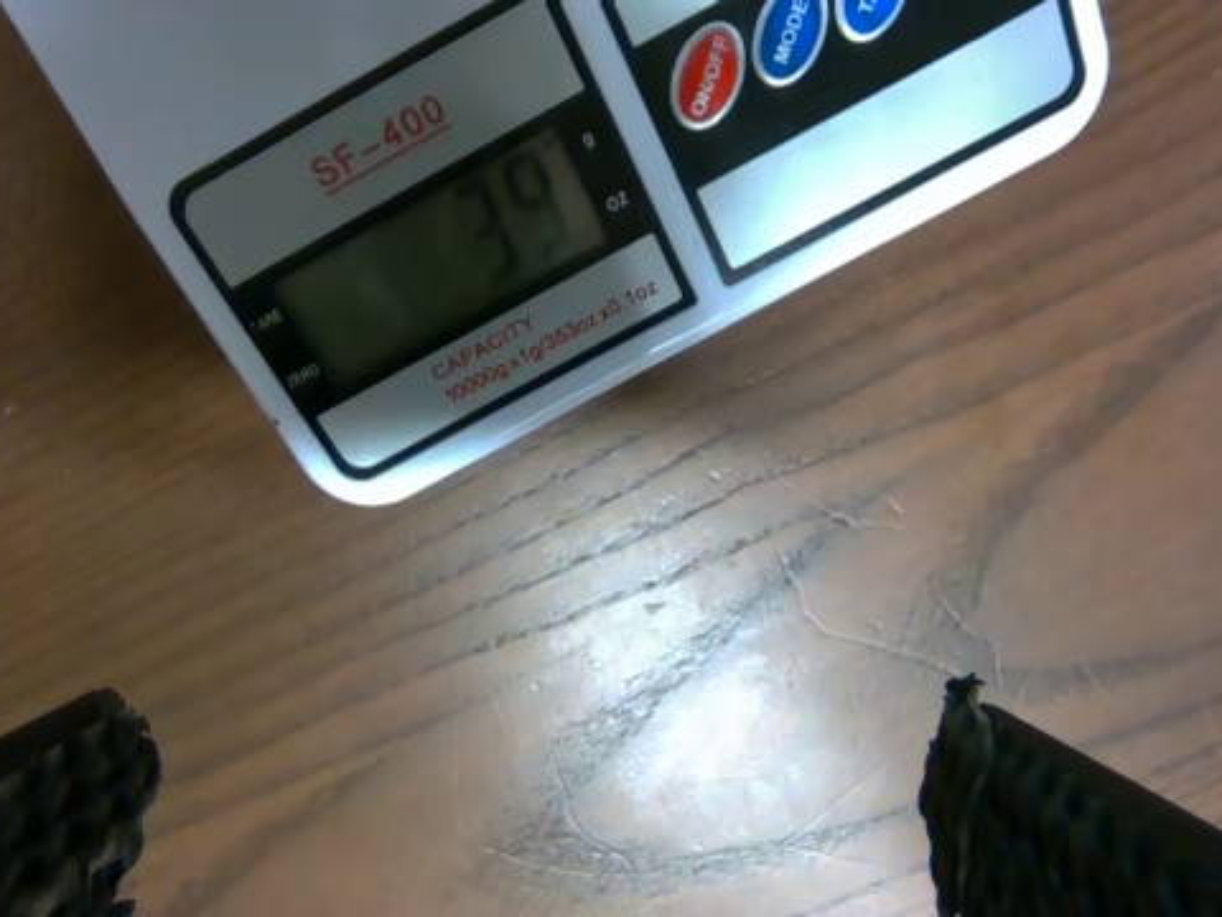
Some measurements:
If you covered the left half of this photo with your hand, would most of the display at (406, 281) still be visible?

no

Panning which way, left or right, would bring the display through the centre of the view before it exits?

left

